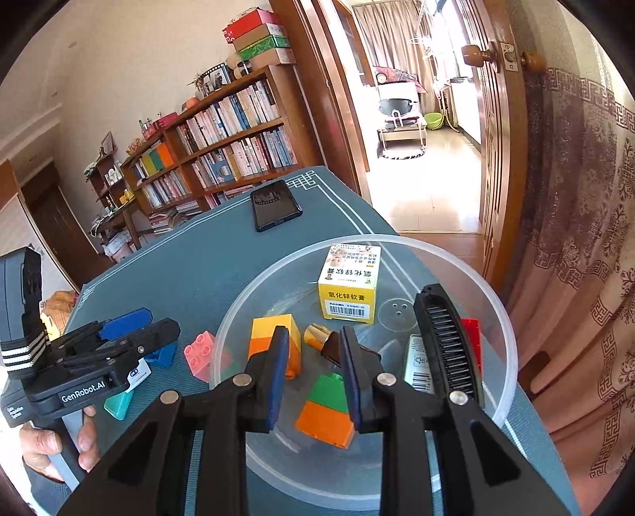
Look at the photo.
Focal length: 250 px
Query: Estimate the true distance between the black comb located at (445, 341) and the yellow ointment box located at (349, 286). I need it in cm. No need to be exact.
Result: roughly 8cm
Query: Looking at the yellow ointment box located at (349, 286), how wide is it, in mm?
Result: 44mm or so.
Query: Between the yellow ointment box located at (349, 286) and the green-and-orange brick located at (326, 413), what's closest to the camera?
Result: The green-and-orange brick is in front.
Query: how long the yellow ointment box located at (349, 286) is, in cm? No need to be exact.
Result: 6cm.
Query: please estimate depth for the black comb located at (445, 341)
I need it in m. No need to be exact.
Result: 0.13m, roughly.
